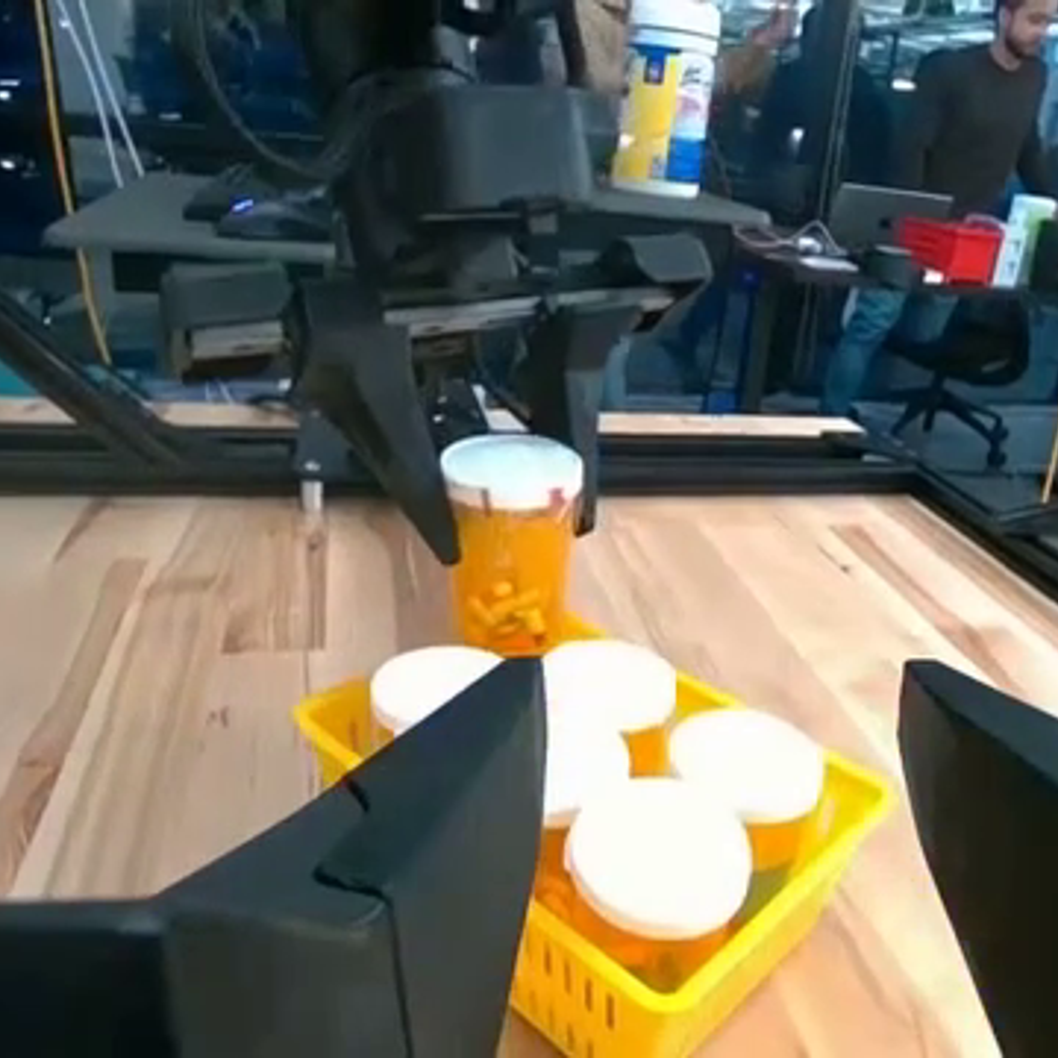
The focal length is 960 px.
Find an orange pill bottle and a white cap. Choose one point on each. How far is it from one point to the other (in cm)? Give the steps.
Orange pill bottle: at (515, 471), depth ≈ 30.6 cm
White cap: at (659, 853), depth ≈ 23.7 cm
Difference in the image plane ≈ 10.9 cm
Depth difference = 30.6 - 23.7 = 6.9 cm
Total distance = √(difference in the image plane² + depth difference²) = √(10.9² + 6.9²) = 12.9 cm
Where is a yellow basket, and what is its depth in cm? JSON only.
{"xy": [586, 1000], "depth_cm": 23.0}
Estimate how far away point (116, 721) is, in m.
0.36
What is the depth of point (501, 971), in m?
0.09
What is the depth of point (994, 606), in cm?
53.8
